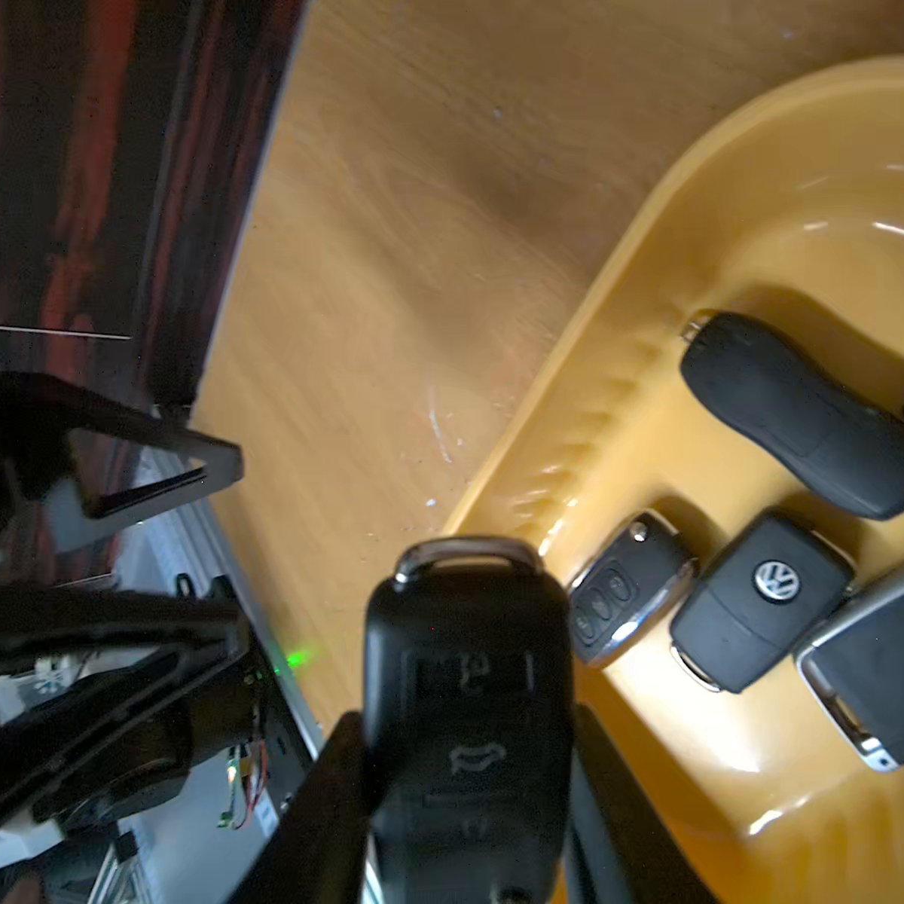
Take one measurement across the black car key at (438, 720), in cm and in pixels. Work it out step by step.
True size: about 3.1 cm
Edge pixels: (362, 720), (573, 720)
Apparent size = 573 - 362 = 211 px
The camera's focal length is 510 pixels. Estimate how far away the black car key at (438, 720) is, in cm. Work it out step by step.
Distance = focal length * true size / apparent size = 510 * 3.1 / 211 = 7.5 cm
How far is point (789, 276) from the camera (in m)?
0.169
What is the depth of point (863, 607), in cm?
15.3
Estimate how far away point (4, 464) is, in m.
0.177
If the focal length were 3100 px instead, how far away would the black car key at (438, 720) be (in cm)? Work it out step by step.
Distance = focal length * true size / apparent size = 3100 * 3.1 / 211 = 45.5 cm
